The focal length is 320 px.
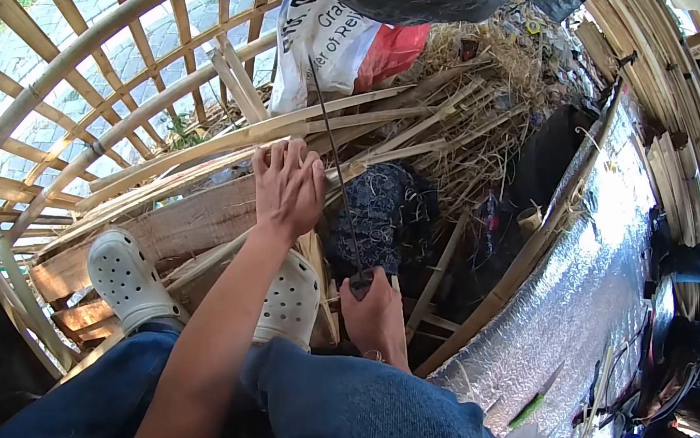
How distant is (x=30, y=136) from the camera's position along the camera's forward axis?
1.202 meters

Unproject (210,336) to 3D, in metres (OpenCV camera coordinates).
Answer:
(-0.119, 0.101, 0.243)

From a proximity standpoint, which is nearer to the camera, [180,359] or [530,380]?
[180,359]

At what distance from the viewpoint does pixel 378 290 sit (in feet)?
1.288

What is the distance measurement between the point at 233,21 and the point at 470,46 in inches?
33.93

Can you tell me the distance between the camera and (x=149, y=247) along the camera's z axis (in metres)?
0.431

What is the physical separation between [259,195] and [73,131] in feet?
1.547

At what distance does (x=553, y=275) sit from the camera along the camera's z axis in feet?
1.750

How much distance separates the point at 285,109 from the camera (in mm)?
686

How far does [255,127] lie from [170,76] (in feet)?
4.376

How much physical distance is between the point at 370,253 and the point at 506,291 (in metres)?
0.277

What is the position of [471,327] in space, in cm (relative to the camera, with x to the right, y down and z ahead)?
(21.9, 18.1, 50.8)

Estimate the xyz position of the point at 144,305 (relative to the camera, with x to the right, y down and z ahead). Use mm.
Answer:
(-290, 119, 372)

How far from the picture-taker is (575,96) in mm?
1412

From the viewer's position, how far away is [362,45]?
59.5cm

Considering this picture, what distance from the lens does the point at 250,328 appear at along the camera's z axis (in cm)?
28.4

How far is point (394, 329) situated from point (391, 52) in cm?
66.4

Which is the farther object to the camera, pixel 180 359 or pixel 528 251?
pixel 528 251

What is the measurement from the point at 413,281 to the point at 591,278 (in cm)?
45.1

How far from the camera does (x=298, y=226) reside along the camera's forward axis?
0.399 metres
